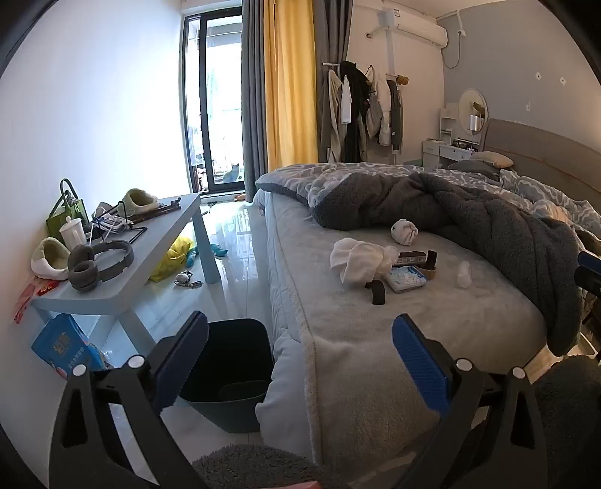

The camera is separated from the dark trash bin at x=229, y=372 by 0.62 m.
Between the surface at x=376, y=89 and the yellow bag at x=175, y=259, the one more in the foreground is the yellow bag at x=175, y=259.
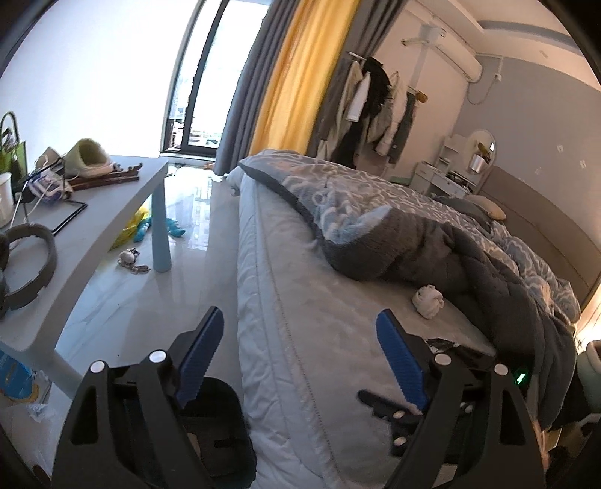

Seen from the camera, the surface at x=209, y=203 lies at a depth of 1.41 m.
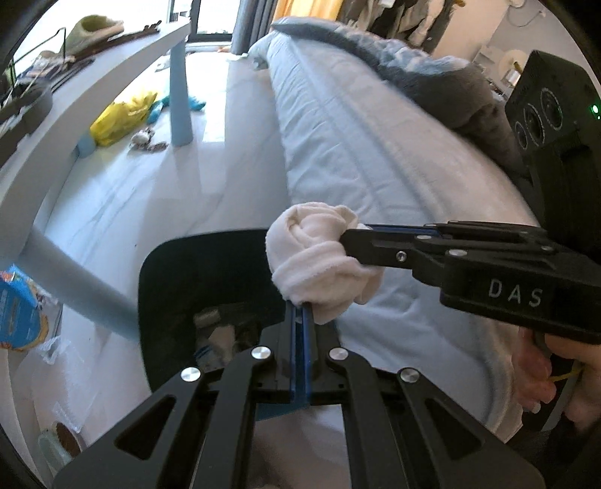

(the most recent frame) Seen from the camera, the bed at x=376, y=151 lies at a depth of 0.23 m.
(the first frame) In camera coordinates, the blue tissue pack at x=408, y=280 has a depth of 0.36 m.
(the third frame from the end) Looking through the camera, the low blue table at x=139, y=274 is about 0.44 m away.
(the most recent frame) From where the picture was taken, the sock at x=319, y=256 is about 0.11 m away.
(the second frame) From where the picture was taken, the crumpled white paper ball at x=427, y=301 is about 0.40 m away.
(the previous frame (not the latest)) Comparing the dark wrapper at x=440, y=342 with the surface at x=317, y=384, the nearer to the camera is the surface at x=317, y=384.
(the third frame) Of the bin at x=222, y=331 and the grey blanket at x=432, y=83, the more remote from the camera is the bin.
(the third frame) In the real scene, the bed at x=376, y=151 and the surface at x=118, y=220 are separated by 0.68 m, point to point.
